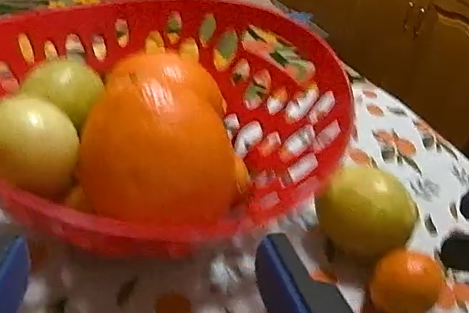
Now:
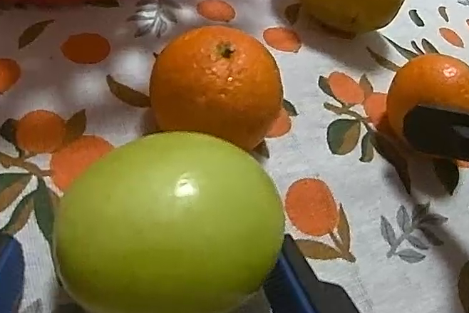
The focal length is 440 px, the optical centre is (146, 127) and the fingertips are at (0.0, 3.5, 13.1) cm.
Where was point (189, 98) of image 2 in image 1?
out of view
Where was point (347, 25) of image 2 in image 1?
[372, 257]
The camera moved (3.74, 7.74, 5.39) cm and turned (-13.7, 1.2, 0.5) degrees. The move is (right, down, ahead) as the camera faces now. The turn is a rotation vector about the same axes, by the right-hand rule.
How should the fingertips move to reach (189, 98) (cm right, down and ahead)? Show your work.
In image 1: out of view, so can't triangulate
Depth by eye ≈ 13.6 cm
Right of the camera = (x - centre x) × depth / focal length = (189 - 146) × 13.6 / 440 = 1.3 cm
Down from the camera = (y - centre y) × depth / focal length = (98 - 127) × 13.6 / 440 = -0.9 cm
Offset = (right, down, depth) - fingertips = (1.3, -0.9, 13.6) - (0.0, 3.5, 13.1) = (1.3, -4.4, 0.5) cm
Between the fingers? no
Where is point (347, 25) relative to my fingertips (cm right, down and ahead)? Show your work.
In image 1: (372, 257)
Lens distortion: too large to triangulate
Depth by eye ≈ 20.3 cm
Right of the camera ≈ 10.3 cm
Down from the camera ≈ -5.2 cm
Offset = (right, down, depth) - fingertips = (10.3, -5.2, 20.3) - (0.0, 3.5, 13.1) = (10.3, -8.7, 7.2) cm
Between the fingers? no
